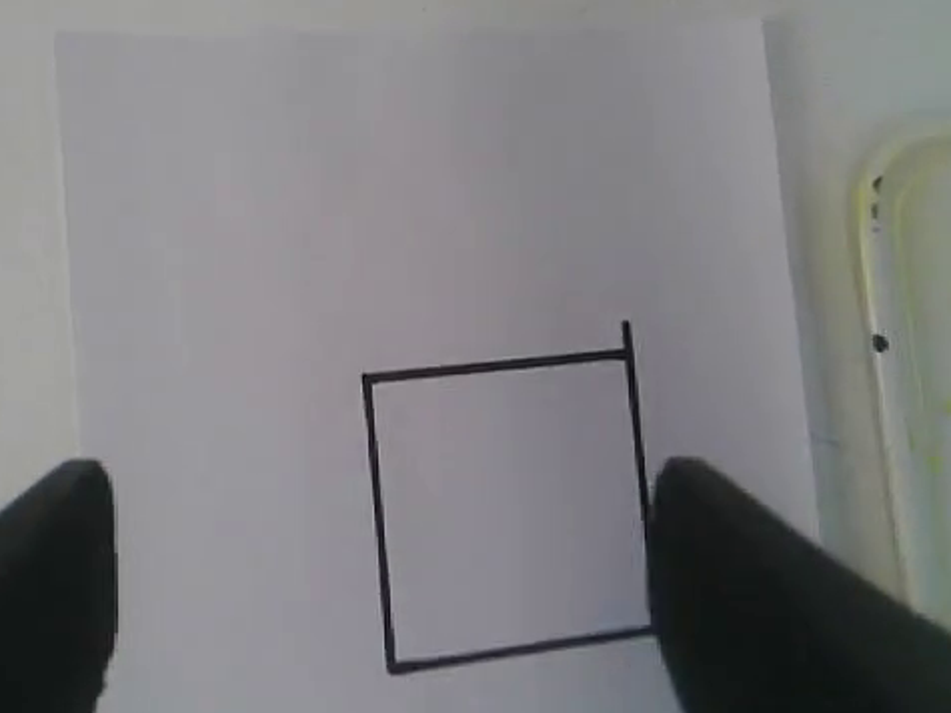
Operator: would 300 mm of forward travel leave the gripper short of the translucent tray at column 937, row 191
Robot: No.
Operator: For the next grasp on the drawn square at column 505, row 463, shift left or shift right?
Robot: Right.
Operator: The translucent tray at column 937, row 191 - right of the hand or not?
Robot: Yes.
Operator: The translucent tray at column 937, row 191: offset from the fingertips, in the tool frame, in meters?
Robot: Right 0.187 m; down 0.020 m; forward 0.218 m.
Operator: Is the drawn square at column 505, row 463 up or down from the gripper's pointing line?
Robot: Down.
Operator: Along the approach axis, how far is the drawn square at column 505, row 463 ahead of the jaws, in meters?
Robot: About 0.153 m.
